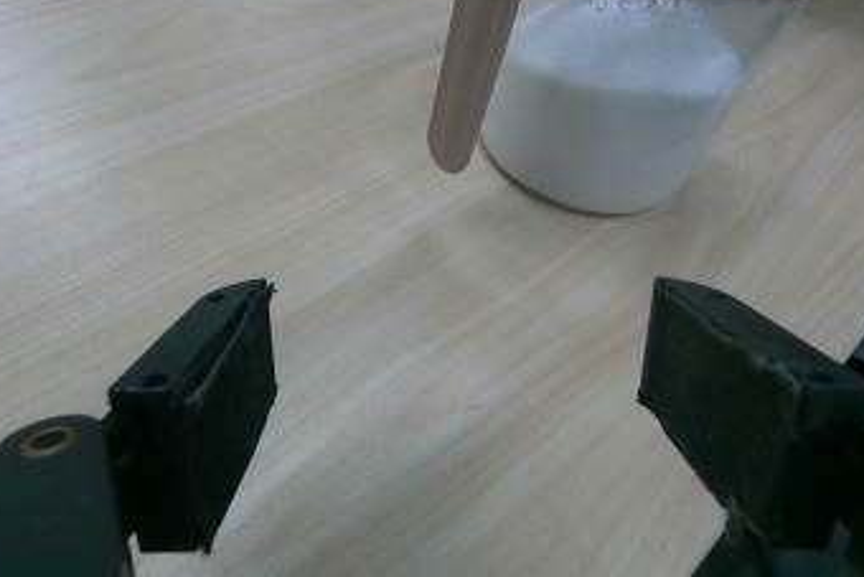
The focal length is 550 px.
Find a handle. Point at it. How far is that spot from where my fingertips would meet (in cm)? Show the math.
Where the fingertips would meet: pixel (467, 303), depth ≈ 11.2 cm
Handle: pixel (471, 74), depth ≈ 13.6 cm
Ahead = object depth − fingertip depth = 13.6 − 11.2 = 2.4 cm
Right of the fingertips ≈ 0.3 cm
Down from the fingertips ≈ -5.5 cm
Total distance = √(ahead² + right² + down²) = √(2.4² + 0.3² + (-5.5)²) = 6.0 cm
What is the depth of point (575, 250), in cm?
17.5
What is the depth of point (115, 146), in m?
0.179
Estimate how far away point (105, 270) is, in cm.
14.9
